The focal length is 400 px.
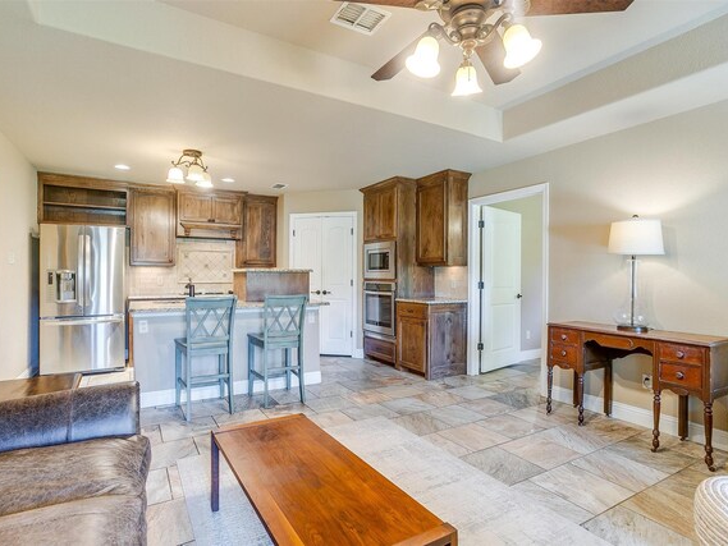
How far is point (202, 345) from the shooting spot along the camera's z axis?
340 cm

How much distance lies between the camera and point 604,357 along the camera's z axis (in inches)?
133

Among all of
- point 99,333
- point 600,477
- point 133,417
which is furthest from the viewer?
point 99,333

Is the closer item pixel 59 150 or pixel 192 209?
pixel 59 150

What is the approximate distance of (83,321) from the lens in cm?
463

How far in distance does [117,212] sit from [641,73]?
243 inches

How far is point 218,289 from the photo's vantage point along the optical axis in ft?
20.2

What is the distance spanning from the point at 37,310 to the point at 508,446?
17.9 ft

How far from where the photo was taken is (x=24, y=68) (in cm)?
234

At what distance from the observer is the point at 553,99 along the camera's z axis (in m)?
3.30

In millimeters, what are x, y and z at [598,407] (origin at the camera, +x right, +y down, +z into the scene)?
(2084, 1195, 3562)

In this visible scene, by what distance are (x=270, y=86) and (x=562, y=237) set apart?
2946mm

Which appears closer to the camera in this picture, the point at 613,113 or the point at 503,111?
the point at 613,113

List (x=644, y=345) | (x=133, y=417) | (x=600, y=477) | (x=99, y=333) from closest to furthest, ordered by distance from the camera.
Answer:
(x=133, y=417)
(x=600, y=477)
(x=644, y=345)
(x=99, y=333)

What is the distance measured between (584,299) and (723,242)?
3.60 ft

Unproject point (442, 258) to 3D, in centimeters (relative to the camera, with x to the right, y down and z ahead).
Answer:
(95, -17, 484)

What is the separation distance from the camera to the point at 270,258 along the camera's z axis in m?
6.34

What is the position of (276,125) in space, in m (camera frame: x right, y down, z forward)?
(-0.72, -1.22, 3.30)

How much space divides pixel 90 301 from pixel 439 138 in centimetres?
435

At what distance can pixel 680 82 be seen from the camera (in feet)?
8.51

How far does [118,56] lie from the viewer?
2235 mm

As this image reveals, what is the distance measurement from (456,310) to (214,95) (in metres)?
3.46

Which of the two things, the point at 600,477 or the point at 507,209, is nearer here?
the point at 600,477
